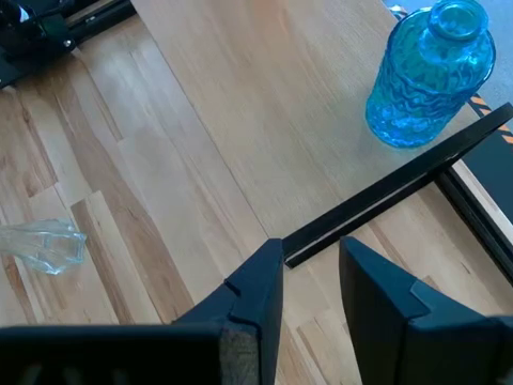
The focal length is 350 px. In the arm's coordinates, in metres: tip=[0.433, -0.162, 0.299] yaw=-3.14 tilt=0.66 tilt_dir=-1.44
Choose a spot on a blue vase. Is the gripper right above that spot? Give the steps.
Blue vase: pixel (438, 59)
Spot straight below the gripper: (313, 285)
Error right in the picture ≈ 0.072 m
Error up in the picture ≈ 0.112 m
Picture right, in the arm's axes = (cos(yaw), sin(yaw)) = (cos(-3.14), sin(-3.14)) = (-1.000, -0.002)
Picture up, in the arm's axes = (-sin(yaw), cos(yaw)) = (0.002, -1.000)
Move = error right * picture right + error up * picture up = 0.072 * (-1.000, -0.002) + 0.112 * (0.002, -1.000) = (-0.072, -0.112) m
Target = tip + move = (0.433, -0.162) + (-0.072, -0.112) = (0.361, -0.274) m
Distance to move = sqrt((-0.072)^2 + (-0.112)^2) = 0.133 m
Lined up (within 0.02 m)? 0.133 >= 0.02, so no
